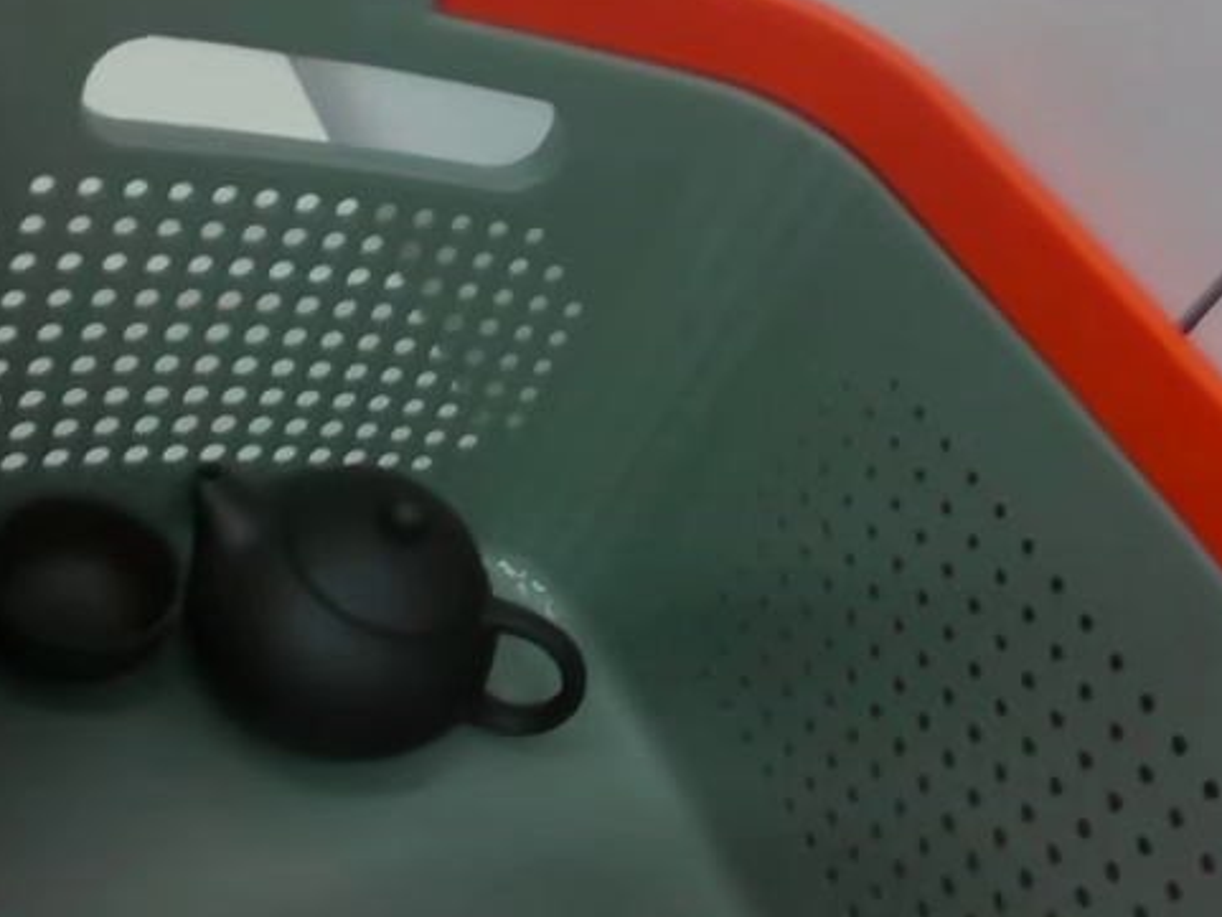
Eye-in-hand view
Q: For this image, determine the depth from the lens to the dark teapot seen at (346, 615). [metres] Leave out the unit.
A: 0.367
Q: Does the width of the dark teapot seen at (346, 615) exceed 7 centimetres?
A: Yes.
